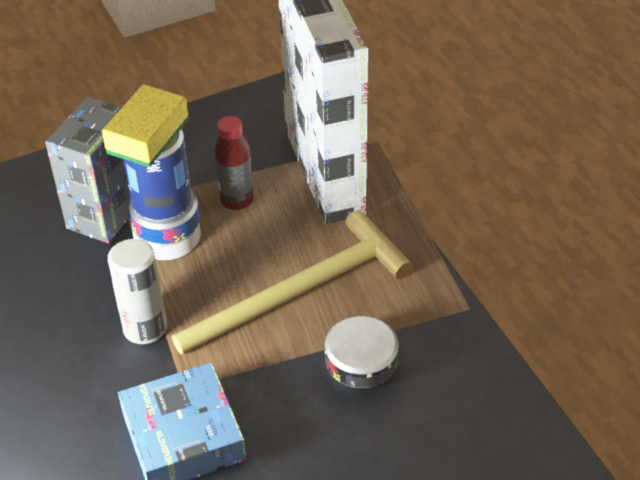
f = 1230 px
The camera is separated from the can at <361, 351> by 4.6 ft.
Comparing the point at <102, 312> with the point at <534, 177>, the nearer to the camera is the point at <102, 312>.
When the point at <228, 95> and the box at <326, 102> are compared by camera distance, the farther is the point at <228, 95>.
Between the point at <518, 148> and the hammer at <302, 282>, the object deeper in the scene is the point at <518, 148>.
